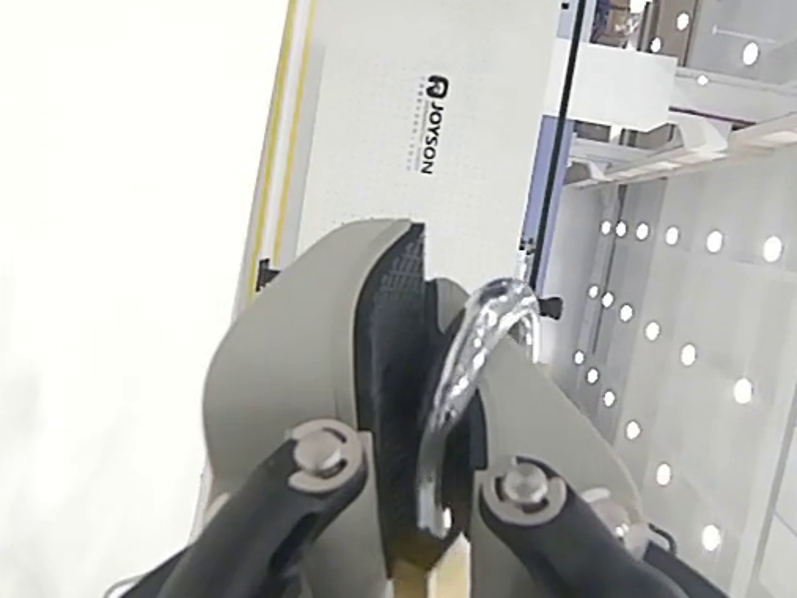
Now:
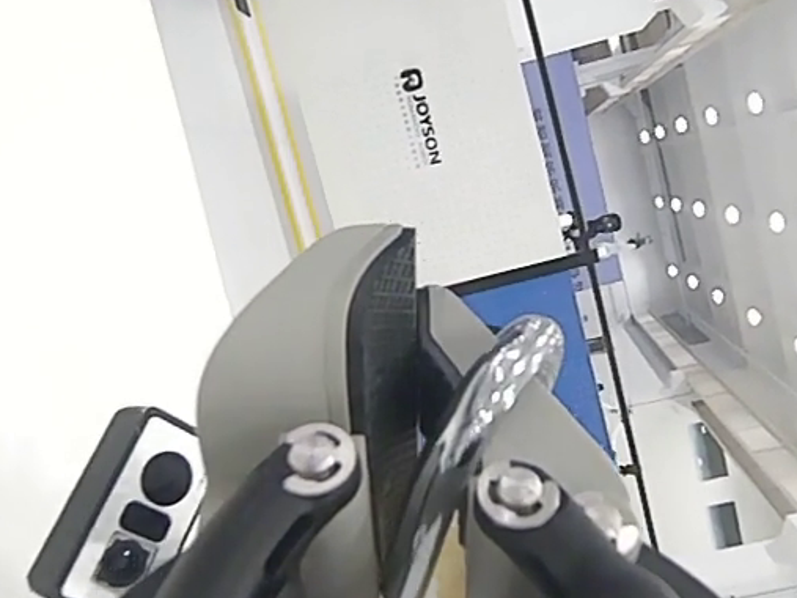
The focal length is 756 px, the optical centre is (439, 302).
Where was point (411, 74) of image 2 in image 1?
[438, 81]
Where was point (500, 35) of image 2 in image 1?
[532, 82]
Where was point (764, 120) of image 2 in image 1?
[716, 260]
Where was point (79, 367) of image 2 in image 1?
[124, 262]
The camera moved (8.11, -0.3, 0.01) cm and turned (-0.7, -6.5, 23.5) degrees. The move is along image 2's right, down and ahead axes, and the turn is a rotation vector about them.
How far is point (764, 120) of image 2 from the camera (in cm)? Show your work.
In image 1: (716, 260)
Lens distortion: small
With the camera's turn undone = (716, 260) rotated by (0.7, 6.5, -23.5) degrees = (772, 119)
Shift in x = 772 - 764 = 8 px, too small to triangulate
Estimated depth ≈ 1019.0 cm
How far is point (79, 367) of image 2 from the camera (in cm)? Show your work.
In image 1: (124, 262)
Lens distortion: small
With the camera's turn undone = (124, 262) rotated by (0.7, 6.5, -23.5) degrees = (226, 362)
Shift in x = 226 - 79 = 147 px
Pixels from centre = 226 - 439 = -213 px
Depth = (focal length × move right - pixels from centre × move ahead) / shift = (756 × 8.11 - (-213) × 0.01) / 147 = (6131.16 - (-2.13)) / 147 = 6133.29 / 147 = 41.7 cm
